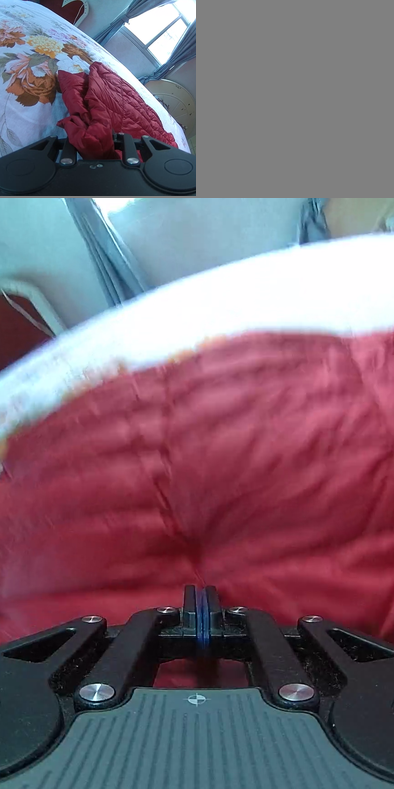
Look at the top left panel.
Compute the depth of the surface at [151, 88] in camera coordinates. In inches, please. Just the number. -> 64.1
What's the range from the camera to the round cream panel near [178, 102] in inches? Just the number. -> 64.8
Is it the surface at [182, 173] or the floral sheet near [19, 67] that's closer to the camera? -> surface at [182, 173]
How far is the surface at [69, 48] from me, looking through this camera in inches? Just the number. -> 13.3
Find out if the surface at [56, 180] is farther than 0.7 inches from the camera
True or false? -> true
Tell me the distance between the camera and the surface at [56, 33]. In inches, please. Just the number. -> 14.1
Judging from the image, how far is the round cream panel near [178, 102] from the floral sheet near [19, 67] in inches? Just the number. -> 85.2
